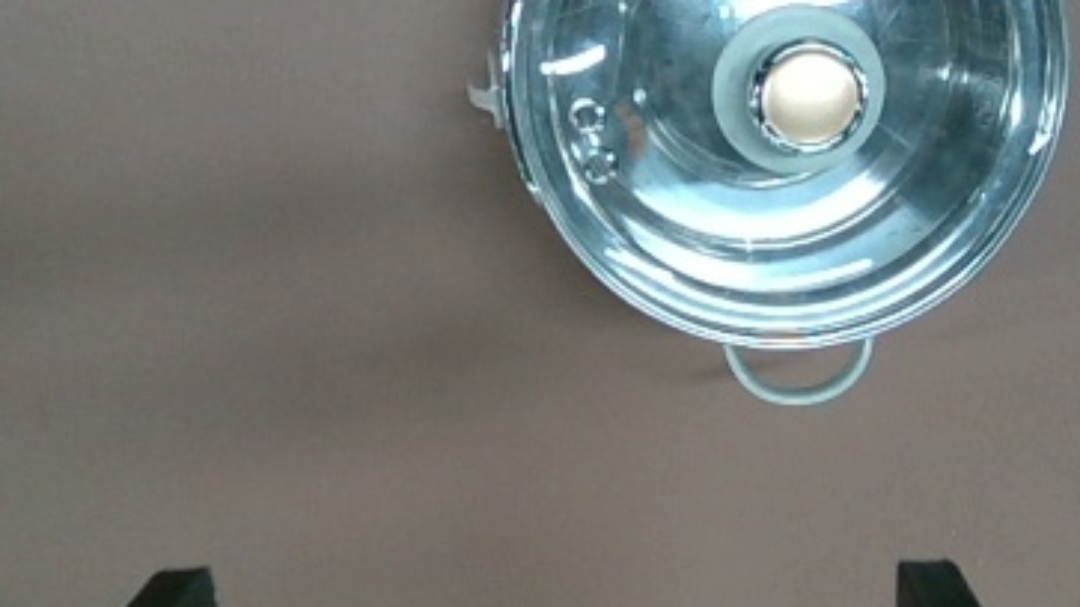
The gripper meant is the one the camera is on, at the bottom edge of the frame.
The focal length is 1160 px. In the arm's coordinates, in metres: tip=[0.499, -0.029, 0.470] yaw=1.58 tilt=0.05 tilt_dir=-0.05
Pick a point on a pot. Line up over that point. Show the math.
Pot: pixel (792, 105)
Going straight down, the gripper lands at: (604, 175)
Offset right in the image ≈ 0.073 m
Offset up in the image ≈ 0.034 m
Image right, in the arm's axes = (cos(yaw), sin(yaw)) = (cos(1.58), sin(1.58)) = (-0.009, 1.000)
Image up, in the arm's axes = (-sin(yaw), cos(yaw)) = (-1.000, -0.009)
Move = offset right × image right + offset up × image up = 0.073 × (-0.009, 1.000) + 0.034 × (-1.000, -0.009) = (-0.035, 0.073) m
New position = tip + move = (0.499, -0.029) + (-0.035, 0.073) = (0.464, 0.044) m
Length of the move = √((-0.035)² + 0.073²) = 0.081 m
Already lined up (within 0.02 m)? 0.081 ≥ 0.02, so no
